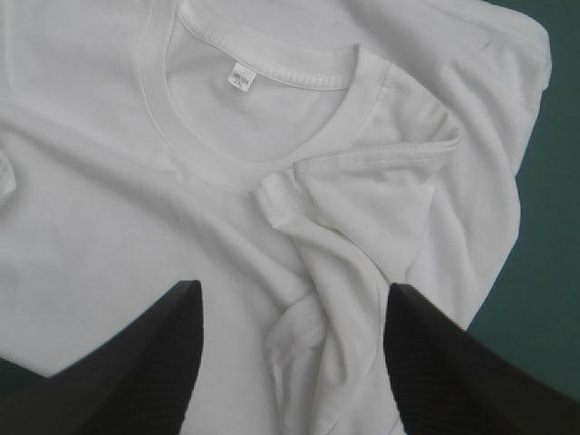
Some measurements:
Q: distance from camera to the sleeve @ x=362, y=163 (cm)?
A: 27.6 cm
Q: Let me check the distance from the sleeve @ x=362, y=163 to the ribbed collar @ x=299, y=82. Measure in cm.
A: 7.8 cm
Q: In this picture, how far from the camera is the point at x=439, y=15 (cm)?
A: 29.7 cm
